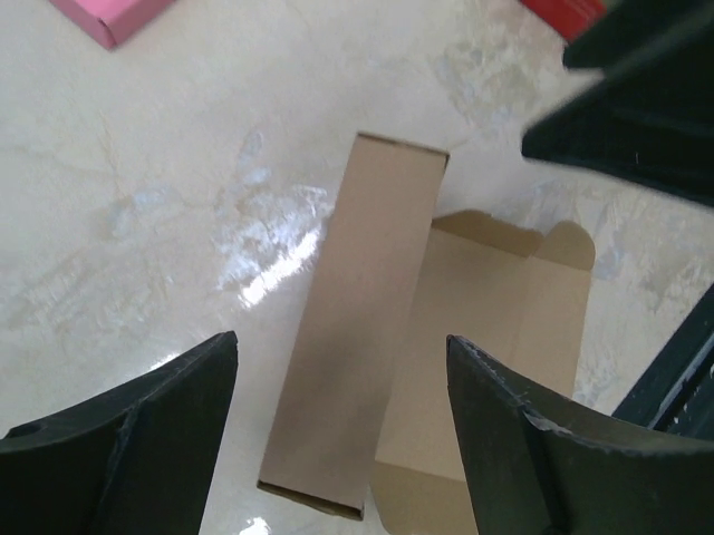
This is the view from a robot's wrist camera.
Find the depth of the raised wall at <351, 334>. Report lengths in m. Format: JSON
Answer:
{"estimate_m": 0.205}
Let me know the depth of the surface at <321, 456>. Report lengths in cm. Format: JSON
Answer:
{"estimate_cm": 19.5}
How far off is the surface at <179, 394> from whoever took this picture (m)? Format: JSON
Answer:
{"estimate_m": 0.100}
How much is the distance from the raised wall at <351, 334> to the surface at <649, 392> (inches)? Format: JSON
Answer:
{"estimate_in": 11.0}
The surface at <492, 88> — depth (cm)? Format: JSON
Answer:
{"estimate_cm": 35.1}
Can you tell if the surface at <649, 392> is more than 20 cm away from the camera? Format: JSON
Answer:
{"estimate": true}
